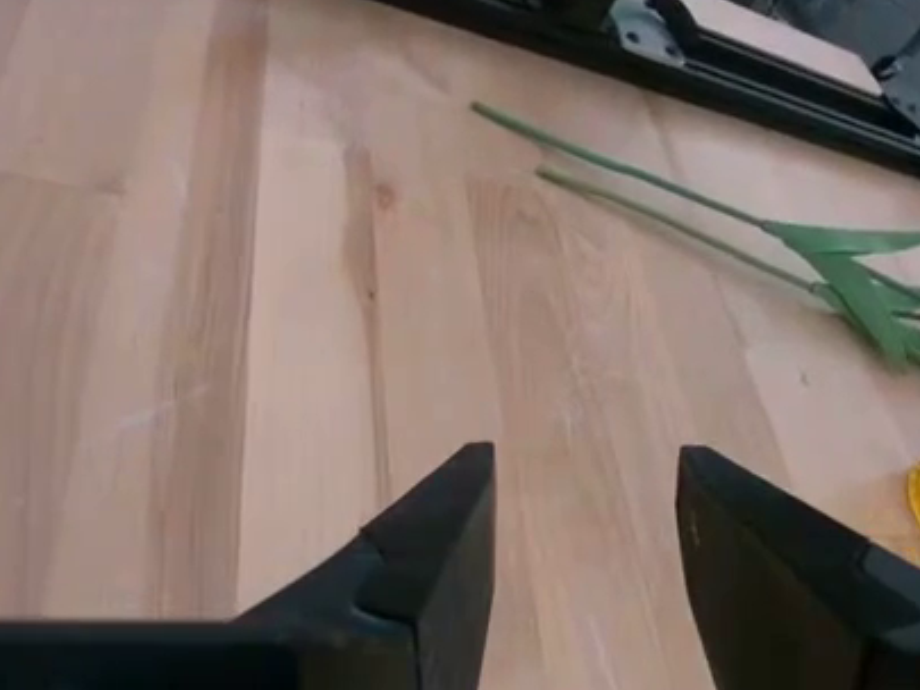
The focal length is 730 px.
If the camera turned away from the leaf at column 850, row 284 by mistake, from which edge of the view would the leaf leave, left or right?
right
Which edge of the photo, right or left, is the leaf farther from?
left
